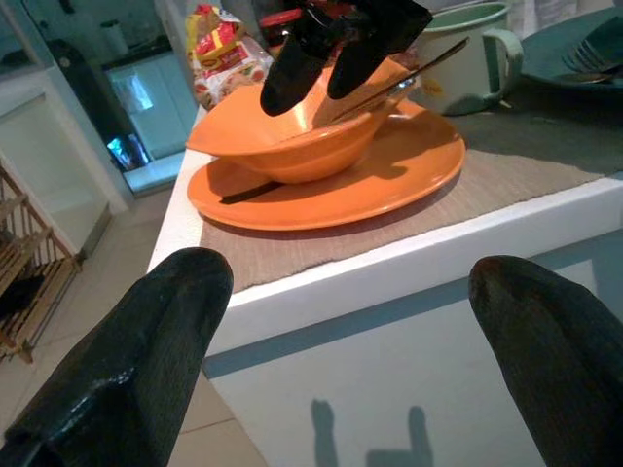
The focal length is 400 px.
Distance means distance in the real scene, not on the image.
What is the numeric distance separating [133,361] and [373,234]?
0.201 meters

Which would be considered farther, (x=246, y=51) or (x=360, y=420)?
(x=246, y=51)

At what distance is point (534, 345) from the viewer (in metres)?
0.076

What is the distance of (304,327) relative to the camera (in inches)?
9.81

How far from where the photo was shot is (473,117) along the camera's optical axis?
1.184 ft

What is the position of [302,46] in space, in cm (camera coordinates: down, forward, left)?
(-10.5, 22.4, 0.8)

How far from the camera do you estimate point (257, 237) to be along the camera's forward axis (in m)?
0.280

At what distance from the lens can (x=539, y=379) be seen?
75 millimetres

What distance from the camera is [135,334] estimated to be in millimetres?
65

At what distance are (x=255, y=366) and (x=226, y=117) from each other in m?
0.220

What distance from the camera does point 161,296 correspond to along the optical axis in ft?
0.239

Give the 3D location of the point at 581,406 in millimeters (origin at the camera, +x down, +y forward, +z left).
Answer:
(28, 64, -43)

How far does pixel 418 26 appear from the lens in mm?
226

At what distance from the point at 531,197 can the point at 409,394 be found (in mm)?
193

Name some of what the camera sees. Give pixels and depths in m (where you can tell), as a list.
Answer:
- snack bag (223, 53): 0.495 m
- green mug (467, 50)
- teal plate (552, 52): 0.394 m
- beige placemat (545, 155): 0.282 m

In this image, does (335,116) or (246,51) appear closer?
(335,116)

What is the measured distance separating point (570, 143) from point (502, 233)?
0.110 metres

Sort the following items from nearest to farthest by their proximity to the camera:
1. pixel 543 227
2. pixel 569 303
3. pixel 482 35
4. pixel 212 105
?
pixel 569 303 → pixel 543 227 → pixel 482 35 → pixel 212 105
